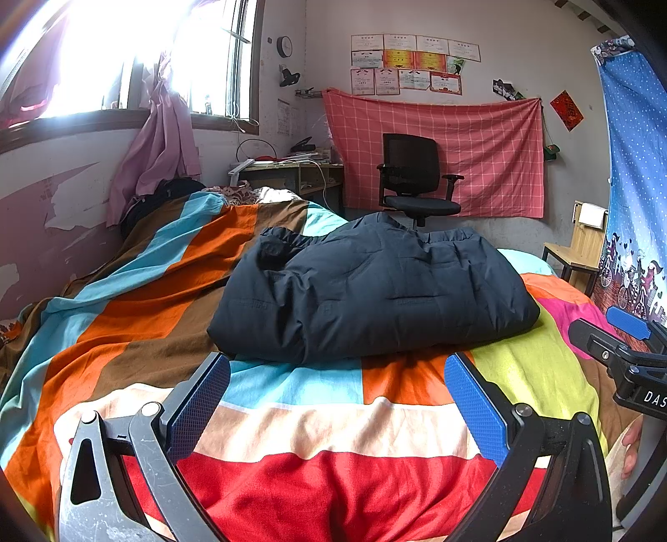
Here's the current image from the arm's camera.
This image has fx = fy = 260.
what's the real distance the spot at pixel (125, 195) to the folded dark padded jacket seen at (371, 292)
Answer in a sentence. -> As the crow flies, the spot at pixel (125, 195) to the folded dark padded jacket seen at (371, 292) is 80.7cm.
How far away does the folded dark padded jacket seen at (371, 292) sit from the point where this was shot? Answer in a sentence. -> The range from the camera to the folded dark padded jacket seen at (371, 292) is 33.2cm.
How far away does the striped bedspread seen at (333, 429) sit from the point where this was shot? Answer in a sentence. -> By my estimate, the striped bedspread seen at (333, 429) is 23.9cm from the camera.
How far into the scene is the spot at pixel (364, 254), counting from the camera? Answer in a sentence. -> Along the camera's viewing axis, the spot at pixel (364, 254) is 37.6cm out.
